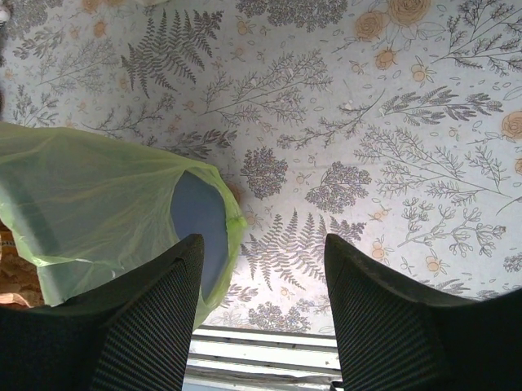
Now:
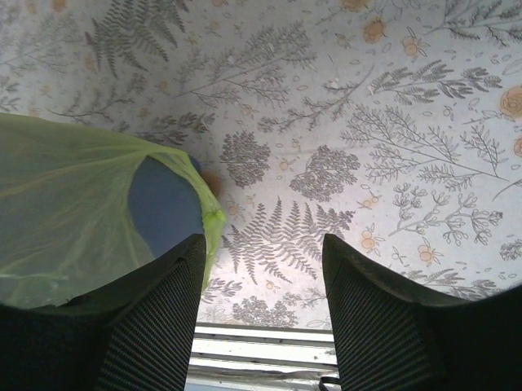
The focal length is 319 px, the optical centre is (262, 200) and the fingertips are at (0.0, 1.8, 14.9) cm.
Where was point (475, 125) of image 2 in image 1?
[479, 146]
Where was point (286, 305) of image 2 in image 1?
[300, 311]
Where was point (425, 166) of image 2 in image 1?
[432, 182]
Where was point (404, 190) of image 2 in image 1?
[412, 204]
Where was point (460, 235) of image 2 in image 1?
[465, 247]
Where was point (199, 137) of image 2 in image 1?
[222, 151]
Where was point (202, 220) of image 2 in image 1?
[226, 225]
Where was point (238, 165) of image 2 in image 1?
[258, 178]
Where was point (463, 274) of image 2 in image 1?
[469, 284]
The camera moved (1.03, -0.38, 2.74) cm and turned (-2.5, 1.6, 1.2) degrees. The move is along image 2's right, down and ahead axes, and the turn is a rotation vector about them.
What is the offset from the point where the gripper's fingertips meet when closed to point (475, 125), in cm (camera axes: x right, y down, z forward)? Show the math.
Same point in image 1: (479, 146)
Lens distortion: small
Without the rotation = (479, 146) rotated by (2.5, -1.6, -1.2) degrees = (467, 128)
Parallax in x = 467 - 475 = -8 px, too small to triangulate
Depth ≈ 28.9 cm
Right of the camera ≈ 19.7 cm
Down from the camera ≈ -6.9 cm
From the fingertips = (right, down, depth) - fingertips = (19.7, -6.9, 28.9) - (0.0, 1.8, 14.9) = (19.7, -8.7, 14.0) cm
Is that point where the fingertips would close? no
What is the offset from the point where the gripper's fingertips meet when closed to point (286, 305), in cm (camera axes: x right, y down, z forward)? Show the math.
Same point in image 1: (300, 311)
Lens distortion: small
Without the rotation = (300, 311) rotated by (2.5, -1.6, -1.2) degrees = (293, 295)
Parallax in y = 295 - 305 = -10 px
Pixels from centre = 295 - 200 = 95 px
Depth = (focal length · move down - pixels from centre · move ahead) / parallax = (319 · (-0.38) - 95 · 2.74) / (-10) = (-121.22 - 260.3) / (-10) = -381.52 / (-10) = 38.2 cm
Right of the camera = (x - centre x) · depth / focal length = (286 - 262) · 38.2 / 319 = 2.9 cm
Down from the camera = (y - centre y) · depth / focal length = (305 - 200) · 38.2 / 319 = 12.6 cm
From the fingertips = (right, down, depth) - fingertips = (2.9, 12.6, 38.2) - (0.0, 1.8, 14.9) = (2.9, 10.8, 23.3) cm
Is that point where the fingertips would close? no
